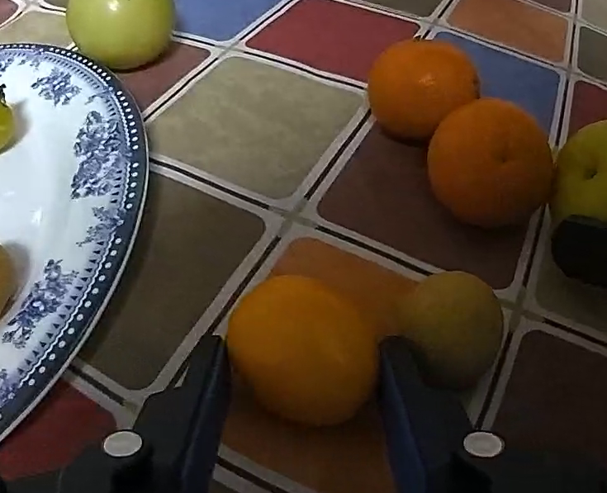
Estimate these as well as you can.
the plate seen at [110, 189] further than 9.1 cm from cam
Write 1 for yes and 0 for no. 1
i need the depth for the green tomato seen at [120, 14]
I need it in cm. 18.5 cm
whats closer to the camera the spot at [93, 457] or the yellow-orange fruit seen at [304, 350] the spot at [93, 457]
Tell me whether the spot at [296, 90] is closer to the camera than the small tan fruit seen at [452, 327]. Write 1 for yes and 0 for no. 0
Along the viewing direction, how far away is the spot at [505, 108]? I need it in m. 0.145 m
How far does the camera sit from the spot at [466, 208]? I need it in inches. 5.8 in
